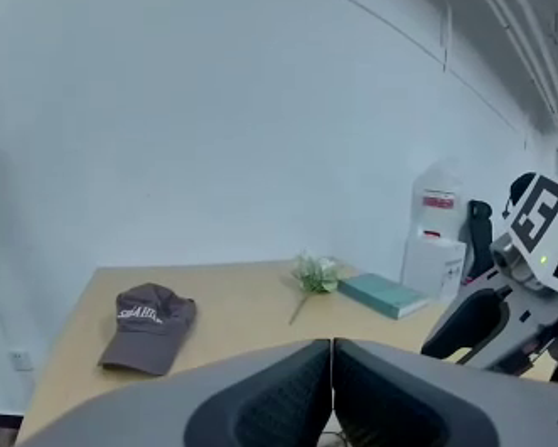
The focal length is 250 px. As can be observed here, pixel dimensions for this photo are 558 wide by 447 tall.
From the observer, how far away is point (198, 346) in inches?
20.83

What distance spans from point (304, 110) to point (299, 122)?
0.228ft

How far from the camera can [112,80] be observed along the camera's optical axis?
0.852 meters

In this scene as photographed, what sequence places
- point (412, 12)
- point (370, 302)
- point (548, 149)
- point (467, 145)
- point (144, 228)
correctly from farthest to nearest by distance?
point (548, 149), point (467, 145), point (412, 12), point (144, 228), point (370, 302)

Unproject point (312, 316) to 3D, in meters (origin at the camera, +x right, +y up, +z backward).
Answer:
(0.089, -0.263, -0.699)

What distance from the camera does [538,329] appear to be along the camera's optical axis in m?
0.115

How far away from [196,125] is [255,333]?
0.827 m

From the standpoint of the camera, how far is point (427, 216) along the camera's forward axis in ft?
5.112

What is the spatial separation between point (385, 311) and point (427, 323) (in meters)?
0.133

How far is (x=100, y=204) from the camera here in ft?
3.010

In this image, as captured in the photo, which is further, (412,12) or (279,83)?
(412,12)

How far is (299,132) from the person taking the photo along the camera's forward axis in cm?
120.6

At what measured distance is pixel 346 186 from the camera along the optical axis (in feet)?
4.510

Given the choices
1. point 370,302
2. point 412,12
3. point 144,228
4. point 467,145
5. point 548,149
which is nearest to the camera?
point 370,302

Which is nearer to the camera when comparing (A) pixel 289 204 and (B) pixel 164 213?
(B) pixel 164 213

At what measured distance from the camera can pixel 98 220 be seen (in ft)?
3.027

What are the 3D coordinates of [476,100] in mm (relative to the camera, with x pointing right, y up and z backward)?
(1861, 1218, -1855)

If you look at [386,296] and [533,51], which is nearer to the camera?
[386,296]

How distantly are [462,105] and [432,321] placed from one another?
210.9cm

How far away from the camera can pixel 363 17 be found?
1233 mm

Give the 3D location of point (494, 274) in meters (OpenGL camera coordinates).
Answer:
(0.208, -0.053, -0.193)

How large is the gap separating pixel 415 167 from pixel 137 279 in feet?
5.664

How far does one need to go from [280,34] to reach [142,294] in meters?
1.218
